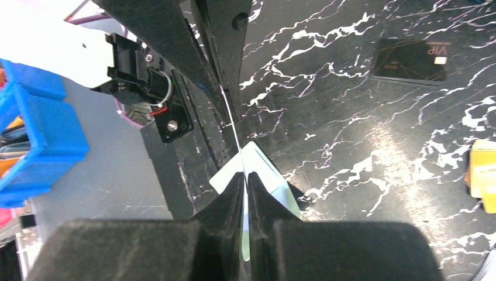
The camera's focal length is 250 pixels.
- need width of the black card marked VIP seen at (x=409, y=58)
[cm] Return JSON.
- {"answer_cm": 5.8}
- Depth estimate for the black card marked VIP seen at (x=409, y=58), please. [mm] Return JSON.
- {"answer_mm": 331}
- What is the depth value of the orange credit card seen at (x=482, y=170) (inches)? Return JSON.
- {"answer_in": 11.5}
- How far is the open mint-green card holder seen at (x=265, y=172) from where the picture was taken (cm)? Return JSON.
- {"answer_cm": 39.5}
